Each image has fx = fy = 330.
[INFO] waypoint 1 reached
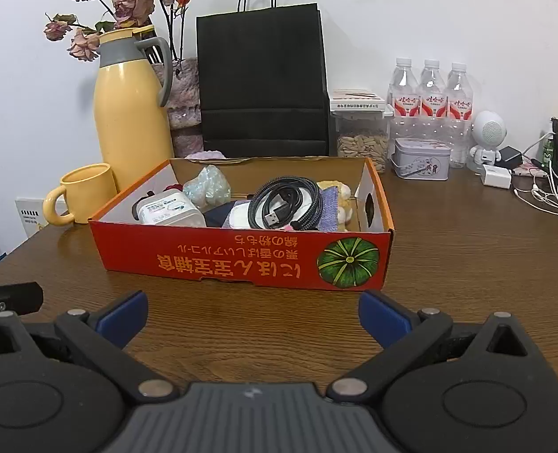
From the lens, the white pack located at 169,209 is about 355mm away.
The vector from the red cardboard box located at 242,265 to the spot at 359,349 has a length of 138mm.
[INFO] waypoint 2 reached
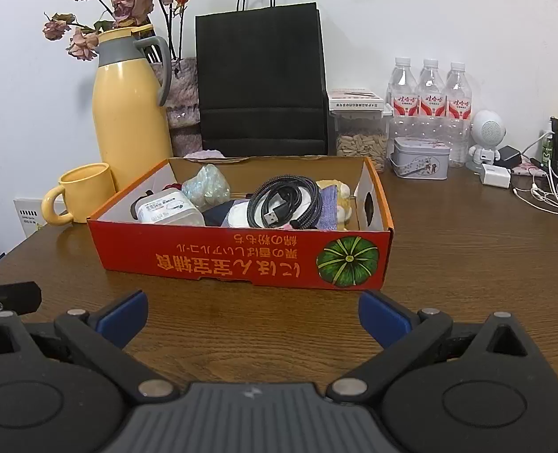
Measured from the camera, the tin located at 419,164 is 569mm away.
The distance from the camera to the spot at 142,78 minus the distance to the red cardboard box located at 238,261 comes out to 170mm.
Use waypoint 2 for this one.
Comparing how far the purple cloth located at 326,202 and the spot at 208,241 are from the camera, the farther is the purple cloth located at 326,202.
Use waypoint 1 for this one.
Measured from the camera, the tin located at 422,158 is 563mm away.
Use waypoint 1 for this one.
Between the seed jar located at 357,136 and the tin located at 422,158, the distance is 128mm.
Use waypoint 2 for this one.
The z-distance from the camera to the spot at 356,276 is 312mm.
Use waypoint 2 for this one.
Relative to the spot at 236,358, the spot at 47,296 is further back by 63mm.
